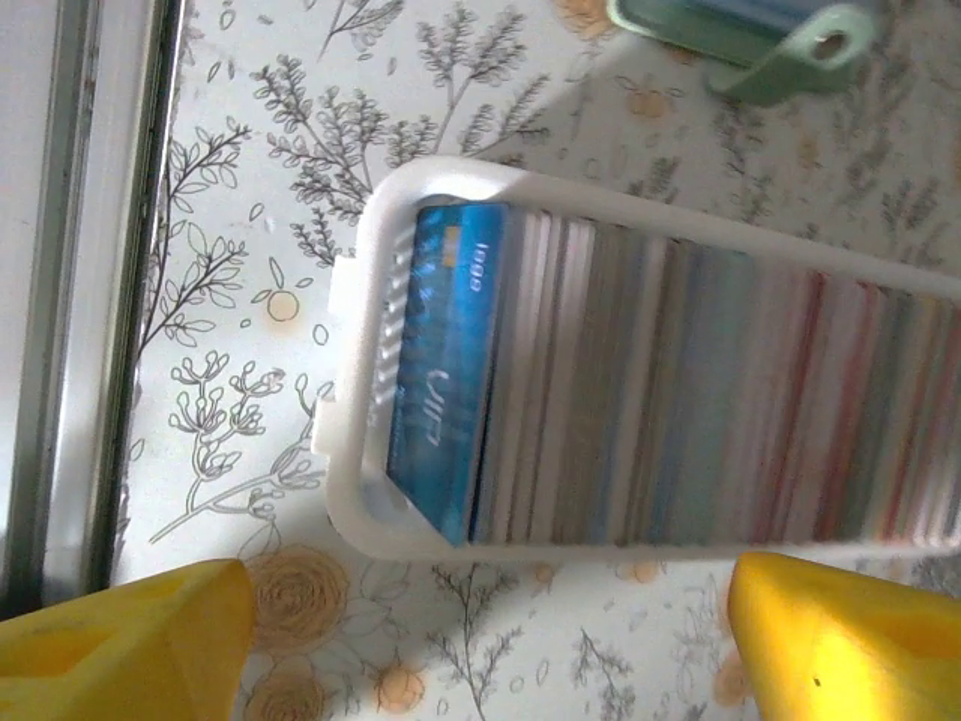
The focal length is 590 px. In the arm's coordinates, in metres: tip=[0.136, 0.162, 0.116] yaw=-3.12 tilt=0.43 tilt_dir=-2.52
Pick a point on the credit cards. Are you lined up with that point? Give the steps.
Credit cards: pixel (676, 397)
Spot straight below the gripper: (375, 415)
Offset right in the image ≈ 0.070 m
Offset up in the image ≈ 0.012 m
Image right, in the arm's axes = (cos(yaw), sin(yaw)) = (cos(-3.12), sin(-3.12)) = (-1.000, -0.022)
Image up, in the arm's axes = (-sin(yaw), cos(yaw)) = (0.022, -1.000)
Move = offset right × image right + offset up × image up = 0.070 × (-1.000, -0.022) + 0.012 × (0.022, -1.000) = (-0.070, -0.014) m
Target = tip + move = (0.136, 0.162) + (-0.070, -0.014) = (0.066, 0.148) m
Distance to move = √((-0.070)² + (-0.014)²) = 0.071 m
Lined up (within 0.02 m)? 0.071 ≥ 0.02, so no
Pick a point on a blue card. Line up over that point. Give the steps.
Blue card: pixel (443, 397)
Spot straight below the gripper: (375, 415)
Offset right in the image ≈ 0.012 m
Offset up in the image ≈ 0.014 m
Image right, in the arm's axes = (cos(yaw), sin(yaw)) = (cos(-3.12), sin(-3.12)) = (-1.000, -0.022)
Image up, in the arm's axes = (-sin(yaw), cos(yaw)) = (0.022, -1.000)
Move = offset right × image right + offset up × image up = 0.012 × (-1.000, -0.022) + 0.014 × (0.022, -1.000) = (-0.012, -0.014) m
Target = tip + move = (0.136, 0.162) + (-0.012, -0.014) = (0.124, 0.148) m
Distance to move = √((-0.012)² + (-0.014)²) = 0.018 m
Lined up already (within 0.02 m)? 0.018 < 0.02, so yes
